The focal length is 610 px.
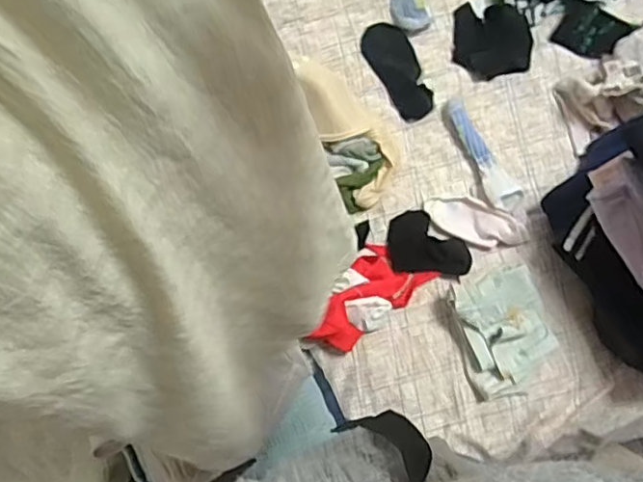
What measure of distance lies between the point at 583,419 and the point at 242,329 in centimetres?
60.1

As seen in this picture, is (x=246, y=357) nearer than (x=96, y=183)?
No

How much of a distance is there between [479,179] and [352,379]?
34.3 cm

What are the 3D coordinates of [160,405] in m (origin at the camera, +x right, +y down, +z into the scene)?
(-0.110, 0.112, 0.412)

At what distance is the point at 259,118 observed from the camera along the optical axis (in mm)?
350

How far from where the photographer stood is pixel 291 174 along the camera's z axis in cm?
41.1

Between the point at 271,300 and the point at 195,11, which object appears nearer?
the point at 195,11

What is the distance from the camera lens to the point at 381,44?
96.7 cm

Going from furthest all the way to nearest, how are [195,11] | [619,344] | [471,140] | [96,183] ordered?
[471,140], [619,344], [195,11], [96,183]

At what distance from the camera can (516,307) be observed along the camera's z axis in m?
0.823

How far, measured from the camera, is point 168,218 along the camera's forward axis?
0.322 meters

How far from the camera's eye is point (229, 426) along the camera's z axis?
47.8cm

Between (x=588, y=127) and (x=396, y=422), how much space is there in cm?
68.1

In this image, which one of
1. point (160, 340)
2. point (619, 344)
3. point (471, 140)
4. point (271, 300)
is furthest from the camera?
point (471, 140)

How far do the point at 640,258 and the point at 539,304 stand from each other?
0.495 feet

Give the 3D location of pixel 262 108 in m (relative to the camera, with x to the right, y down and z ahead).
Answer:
(-0.033, -0.074, 0.350)

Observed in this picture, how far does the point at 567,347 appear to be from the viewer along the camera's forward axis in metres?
0.848

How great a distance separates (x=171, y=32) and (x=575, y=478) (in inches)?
9.17

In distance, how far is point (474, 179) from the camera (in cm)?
89.9

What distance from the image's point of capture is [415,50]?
37.93 inches

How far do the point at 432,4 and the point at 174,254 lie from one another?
0.785 metres

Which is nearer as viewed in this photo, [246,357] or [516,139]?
[246,357]

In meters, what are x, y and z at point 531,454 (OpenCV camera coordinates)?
(0.301, 0.305, 0.847)
